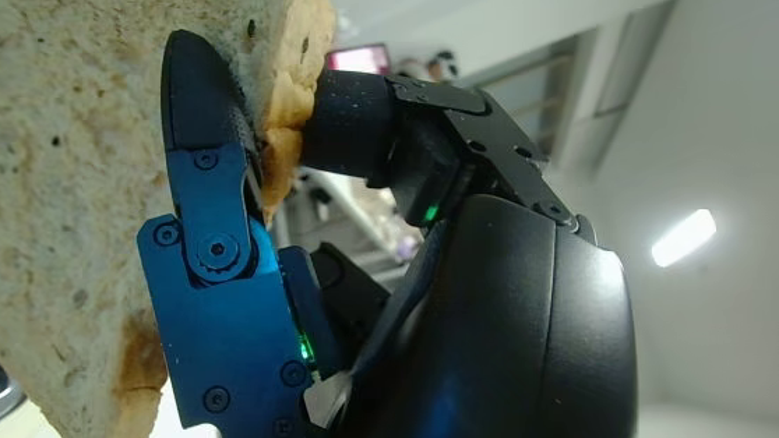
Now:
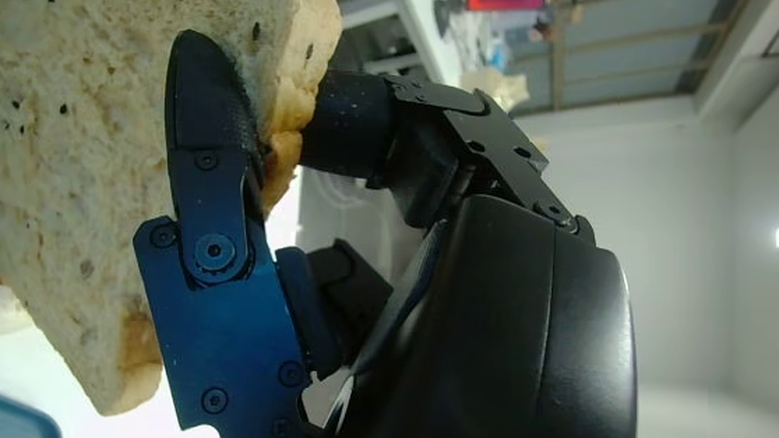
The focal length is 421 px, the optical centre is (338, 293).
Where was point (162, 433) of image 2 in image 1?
out of view
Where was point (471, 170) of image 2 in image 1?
on the gripper
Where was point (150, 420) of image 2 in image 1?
out of view
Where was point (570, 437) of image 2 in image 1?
on the gripper
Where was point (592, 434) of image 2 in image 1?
on the gripper
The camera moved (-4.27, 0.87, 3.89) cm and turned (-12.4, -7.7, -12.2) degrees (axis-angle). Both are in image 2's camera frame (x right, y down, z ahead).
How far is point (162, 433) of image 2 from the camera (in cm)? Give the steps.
Match in image 1: out of view, so can't triangulate
Depth by eye ~ 41.6 cm
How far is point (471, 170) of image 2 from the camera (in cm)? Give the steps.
Match in image 1: it moves with the camera, so can't triangulate
Depth by eye ~ 10.0 cm
